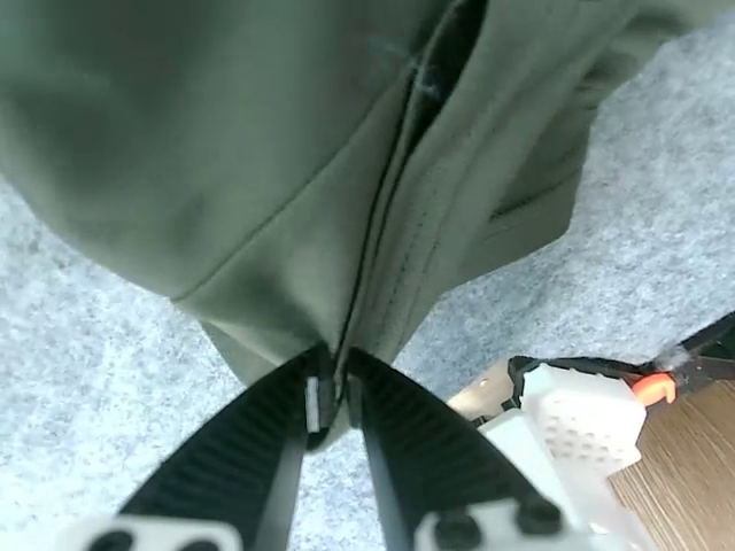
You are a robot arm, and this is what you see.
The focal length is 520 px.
Taking depth into account, the spot at pixel (x=722, y=106) and the spot at pixel (x=315, y=276) are 0.134 m apart.
Between the spot at pixel (x=722, y=106) and the spot at pixel (x=556, y=33), the one closer to the camera is the spot at pixel (x=556, y=33).
From where the picture was taken, the spot at pixel (x=306, y=218) is about 0.137 m away.
